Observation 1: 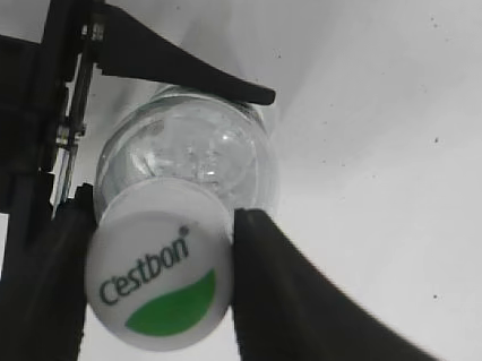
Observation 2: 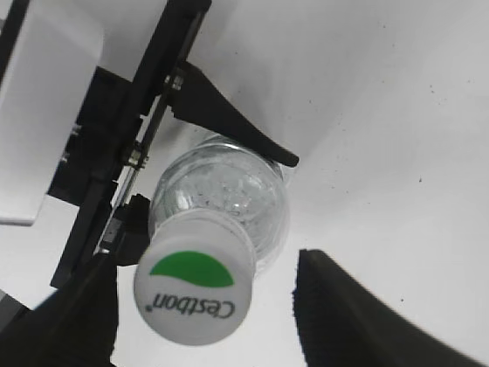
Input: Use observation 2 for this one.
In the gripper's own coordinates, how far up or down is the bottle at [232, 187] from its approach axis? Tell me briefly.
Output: You need 0.007 m up.
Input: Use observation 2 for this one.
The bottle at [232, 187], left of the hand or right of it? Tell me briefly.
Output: Pretty sure it's right.
